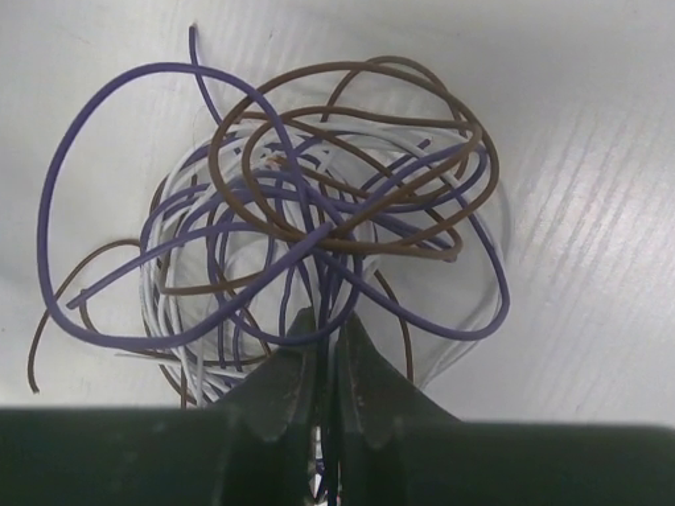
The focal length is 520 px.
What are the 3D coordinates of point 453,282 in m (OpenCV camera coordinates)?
(0.036, 0.009, 0.160)

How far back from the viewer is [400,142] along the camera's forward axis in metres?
0.148

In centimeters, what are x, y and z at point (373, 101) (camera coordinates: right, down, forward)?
(1.1, -4.6, 15.6)

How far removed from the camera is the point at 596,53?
0.140 metres

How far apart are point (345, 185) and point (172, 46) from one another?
3.00 inches

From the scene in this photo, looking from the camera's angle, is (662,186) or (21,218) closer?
(662,186)

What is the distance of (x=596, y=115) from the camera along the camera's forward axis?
14.3 centimetres

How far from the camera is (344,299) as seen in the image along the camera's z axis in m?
0.148

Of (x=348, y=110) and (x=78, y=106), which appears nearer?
(x=348, y=110)

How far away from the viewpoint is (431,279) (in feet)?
0.530

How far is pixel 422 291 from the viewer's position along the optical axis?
16.3cm

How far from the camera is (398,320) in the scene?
0.164m

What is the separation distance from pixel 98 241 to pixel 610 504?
191 millimetres

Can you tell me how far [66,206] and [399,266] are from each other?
125 millimetres

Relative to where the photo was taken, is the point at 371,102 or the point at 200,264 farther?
the point at 200,264

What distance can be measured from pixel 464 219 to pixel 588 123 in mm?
42

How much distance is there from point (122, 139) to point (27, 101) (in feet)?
0.135

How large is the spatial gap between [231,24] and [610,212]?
0.416ft

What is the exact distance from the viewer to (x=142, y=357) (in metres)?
0.193

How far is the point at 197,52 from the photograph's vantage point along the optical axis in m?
0.167

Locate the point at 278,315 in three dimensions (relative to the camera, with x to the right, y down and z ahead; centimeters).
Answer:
(-2.0, 2.1, 16.9)
